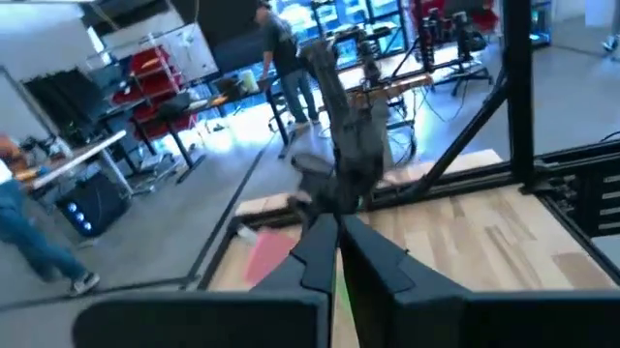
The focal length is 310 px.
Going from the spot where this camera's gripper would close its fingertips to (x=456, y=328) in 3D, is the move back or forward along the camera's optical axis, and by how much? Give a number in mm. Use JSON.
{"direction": "back", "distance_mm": 71}

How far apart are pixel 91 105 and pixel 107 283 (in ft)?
6.709

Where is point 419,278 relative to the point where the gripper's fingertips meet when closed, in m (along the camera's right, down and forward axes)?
(0.012, 0.002, -0.046)

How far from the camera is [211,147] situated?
423.7cm

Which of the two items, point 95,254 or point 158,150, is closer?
point 95,254

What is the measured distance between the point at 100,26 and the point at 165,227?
8.944 feet

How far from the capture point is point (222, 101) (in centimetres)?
322.8

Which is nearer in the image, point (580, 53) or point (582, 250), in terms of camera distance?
point (582, 250)

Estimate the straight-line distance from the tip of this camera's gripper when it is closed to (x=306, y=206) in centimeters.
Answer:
40.3

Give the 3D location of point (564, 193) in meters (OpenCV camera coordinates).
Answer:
(0.522, 0.034, 0.644)

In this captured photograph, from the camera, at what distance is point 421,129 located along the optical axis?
2.908 meters

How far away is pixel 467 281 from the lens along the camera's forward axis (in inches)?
20.67

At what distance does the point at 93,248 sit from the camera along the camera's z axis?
2.757 m

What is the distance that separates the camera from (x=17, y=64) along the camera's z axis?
314.5 cm

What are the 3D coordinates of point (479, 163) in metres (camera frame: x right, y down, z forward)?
(0.429, -0.034, 0.806)

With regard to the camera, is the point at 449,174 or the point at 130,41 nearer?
the point at 449,174

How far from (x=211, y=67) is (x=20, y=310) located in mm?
2804

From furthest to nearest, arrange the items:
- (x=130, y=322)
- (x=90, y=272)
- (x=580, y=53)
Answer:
(x=580, y=53)
(x=90, y=272)
(x=130, y=322)

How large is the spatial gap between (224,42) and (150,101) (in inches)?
43.10

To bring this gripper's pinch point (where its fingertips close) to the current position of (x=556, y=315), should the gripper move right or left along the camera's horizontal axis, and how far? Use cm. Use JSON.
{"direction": "right", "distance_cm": 1.8}

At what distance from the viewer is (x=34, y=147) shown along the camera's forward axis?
2.833 m

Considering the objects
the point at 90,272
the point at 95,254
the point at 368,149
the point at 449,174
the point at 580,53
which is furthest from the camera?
the point at 580,53

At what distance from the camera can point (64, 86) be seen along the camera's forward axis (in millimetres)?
3070

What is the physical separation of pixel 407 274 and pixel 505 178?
2.478ft

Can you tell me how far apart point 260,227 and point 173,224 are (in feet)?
7.063

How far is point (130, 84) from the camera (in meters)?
3.615

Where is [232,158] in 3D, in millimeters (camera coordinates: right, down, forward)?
(-958, -228, 3745)
